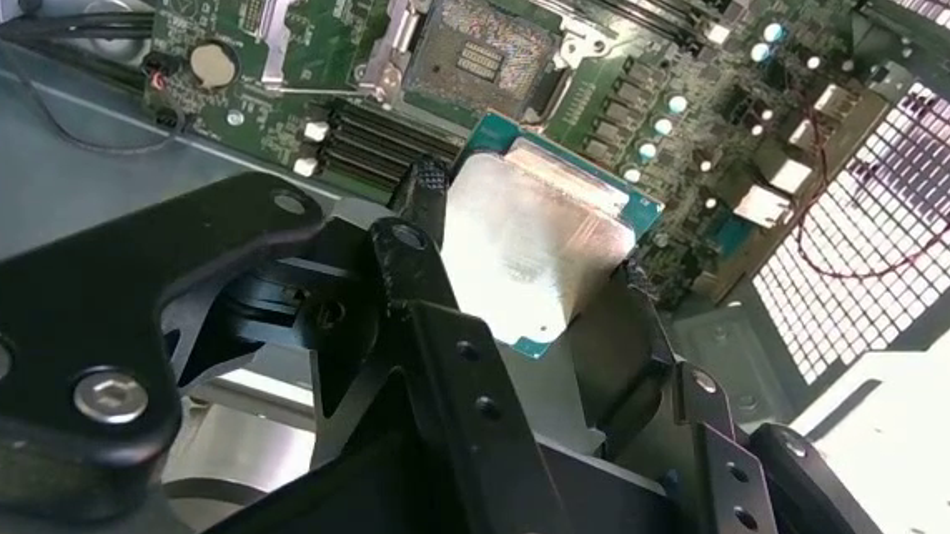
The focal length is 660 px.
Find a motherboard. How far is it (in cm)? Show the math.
Position in the image: (656, 25)
Endpoints: (148, 95), (827, 95)
Size in pixels = 827 - 148 = 679 px
Actual size ≈ 31.8 cm
Depth = focal length · actual size / size in pixels = 660 · 31.8 / 679 = 30.9 cm
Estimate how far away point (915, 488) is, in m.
0.50
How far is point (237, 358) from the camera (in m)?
0.10
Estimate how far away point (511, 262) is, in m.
0.14
